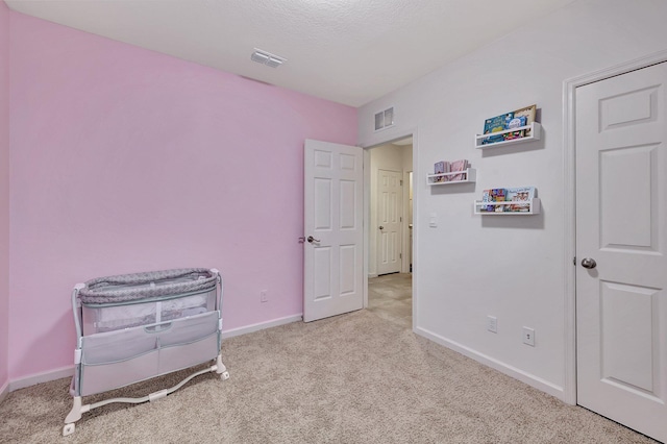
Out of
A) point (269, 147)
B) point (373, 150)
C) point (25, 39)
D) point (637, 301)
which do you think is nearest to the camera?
point (637, 301)

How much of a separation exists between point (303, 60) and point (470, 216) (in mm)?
1959

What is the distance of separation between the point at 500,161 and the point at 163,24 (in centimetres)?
266

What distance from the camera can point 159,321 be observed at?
1896 millimetres

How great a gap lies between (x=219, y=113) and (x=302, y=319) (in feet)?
7.52

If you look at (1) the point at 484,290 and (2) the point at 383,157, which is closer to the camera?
(1) the point at 484,290

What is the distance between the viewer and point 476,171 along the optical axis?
2400mm

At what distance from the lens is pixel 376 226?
5.55m

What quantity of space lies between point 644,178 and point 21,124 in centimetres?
384

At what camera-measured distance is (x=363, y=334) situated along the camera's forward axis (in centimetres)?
293

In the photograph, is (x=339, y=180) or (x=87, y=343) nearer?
(x=87, y=343)

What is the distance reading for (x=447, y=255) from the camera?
265 cm

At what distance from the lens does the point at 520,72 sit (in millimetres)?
2107

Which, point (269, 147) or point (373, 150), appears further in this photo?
point (373, 150)

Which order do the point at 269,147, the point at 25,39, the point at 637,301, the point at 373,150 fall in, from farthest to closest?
1. the point at 373,150
2. the point at 269,147
3. the point at 25,39
4. the point at 637,301

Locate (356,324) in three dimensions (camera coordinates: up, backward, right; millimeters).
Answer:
(-1103, -3168, 252)

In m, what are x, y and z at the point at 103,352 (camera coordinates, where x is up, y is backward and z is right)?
(-0.75, -1.70, -1.33)

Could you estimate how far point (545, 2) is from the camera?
185cm

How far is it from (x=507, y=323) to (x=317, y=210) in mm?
2020

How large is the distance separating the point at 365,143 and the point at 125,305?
284 cm

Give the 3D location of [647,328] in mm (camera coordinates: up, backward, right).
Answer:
(-579, -1597, 1702)

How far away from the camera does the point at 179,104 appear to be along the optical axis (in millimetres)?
2568

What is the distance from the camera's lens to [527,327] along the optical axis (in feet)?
6.86
